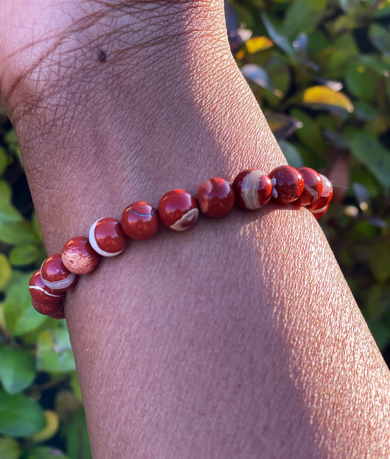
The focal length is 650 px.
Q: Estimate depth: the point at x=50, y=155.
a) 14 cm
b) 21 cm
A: a) 14 cm
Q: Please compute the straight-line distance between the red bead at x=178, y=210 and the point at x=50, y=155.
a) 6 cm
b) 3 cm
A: b) 3 cm
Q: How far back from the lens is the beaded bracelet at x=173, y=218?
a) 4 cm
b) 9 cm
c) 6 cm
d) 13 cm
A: d) 13 cm
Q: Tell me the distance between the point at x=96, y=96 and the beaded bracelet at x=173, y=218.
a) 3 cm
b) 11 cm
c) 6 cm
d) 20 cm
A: a) 3 cm
